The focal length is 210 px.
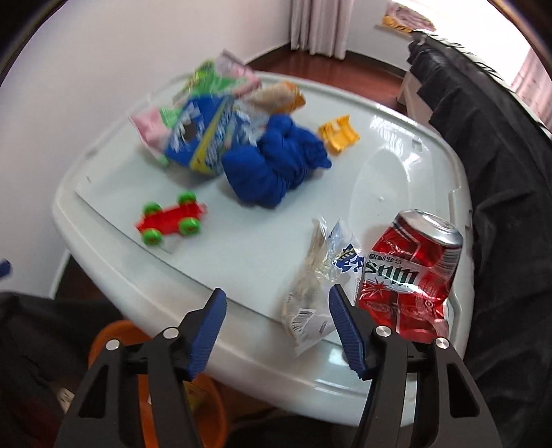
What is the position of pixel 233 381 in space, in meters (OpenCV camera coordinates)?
(-0.035, 0.111, 0.134)

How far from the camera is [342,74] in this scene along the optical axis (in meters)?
1.10

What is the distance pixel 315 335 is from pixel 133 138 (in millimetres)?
368

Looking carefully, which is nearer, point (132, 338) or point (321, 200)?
point (321, 200)

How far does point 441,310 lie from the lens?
14.1 cm

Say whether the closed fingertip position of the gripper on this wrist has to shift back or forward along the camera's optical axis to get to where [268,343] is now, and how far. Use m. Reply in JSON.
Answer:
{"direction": "forward", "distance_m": 0.022}

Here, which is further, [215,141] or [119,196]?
[119,196]

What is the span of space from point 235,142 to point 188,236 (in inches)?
4.13

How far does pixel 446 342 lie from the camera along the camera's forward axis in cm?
5.8

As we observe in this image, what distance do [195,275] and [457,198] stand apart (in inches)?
13.22

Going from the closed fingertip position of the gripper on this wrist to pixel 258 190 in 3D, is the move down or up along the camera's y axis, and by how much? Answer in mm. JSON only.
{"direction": "up", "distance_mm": 78}

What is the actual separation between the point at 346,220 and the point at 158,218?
0.18 metres

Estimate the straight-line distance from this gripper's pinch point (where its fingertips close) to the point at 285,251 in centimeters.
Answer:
6.0

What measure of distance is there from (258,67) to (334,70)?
0.54 m

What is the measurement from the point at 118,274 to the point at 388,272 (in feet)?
0.82

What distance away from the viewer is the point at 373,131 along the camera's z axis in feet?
0.86

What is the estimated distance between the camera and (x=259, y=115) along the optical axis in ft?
0.73

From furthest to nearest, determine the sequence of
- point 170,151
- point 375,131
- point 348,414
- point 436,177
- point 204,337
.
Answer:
point 375,131
point 436,177
point 170,151
point 348,414
point 204,337

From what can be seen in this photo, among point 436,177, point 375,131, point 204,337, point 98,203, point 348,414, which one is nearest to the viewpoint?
point 204,337

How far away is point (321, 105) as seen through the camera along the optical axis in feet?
0.93

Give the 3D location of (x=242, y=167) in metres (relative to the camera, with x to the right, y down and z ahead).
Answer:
(-0.031, -0.060, 0.173)

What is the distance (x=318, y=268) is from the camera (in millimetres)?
153

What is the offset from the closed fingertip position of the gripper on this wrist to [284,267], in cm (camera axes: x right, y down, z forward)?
(0.4, -1.2, 4.9)

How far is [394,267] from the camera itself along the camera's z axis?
0.16m

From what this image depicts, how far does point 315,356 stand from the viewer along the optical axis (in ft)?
0.48

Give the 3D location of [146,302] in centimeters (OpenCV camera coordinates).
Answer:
(-11.6, 5.7, 15.6)

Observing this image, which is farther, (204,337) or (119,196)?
(119,196)
